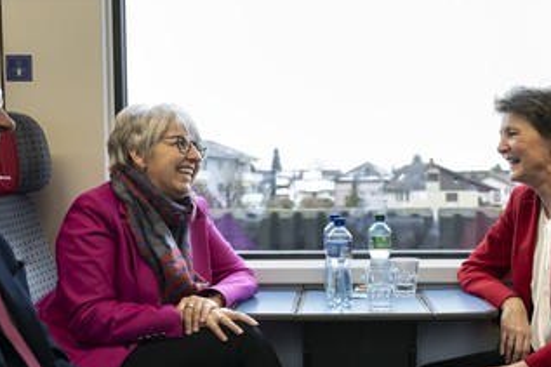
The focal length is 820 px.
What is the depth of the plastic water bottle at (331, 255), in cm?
316.4
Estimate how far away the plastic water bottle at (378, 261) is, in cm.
319.4
